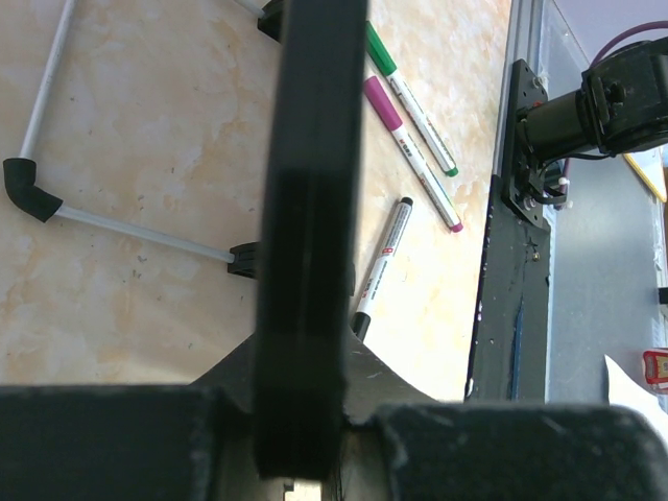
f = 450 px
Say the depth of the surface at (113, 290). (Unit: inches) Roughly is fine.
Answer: About 7 in
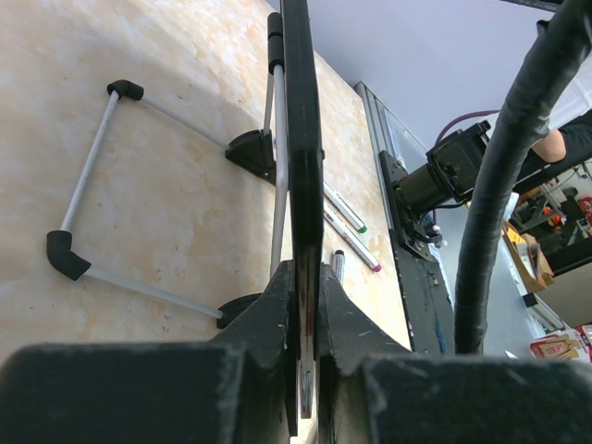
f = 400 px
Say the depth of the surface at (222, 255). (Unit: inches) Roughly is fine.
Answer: About 11 in
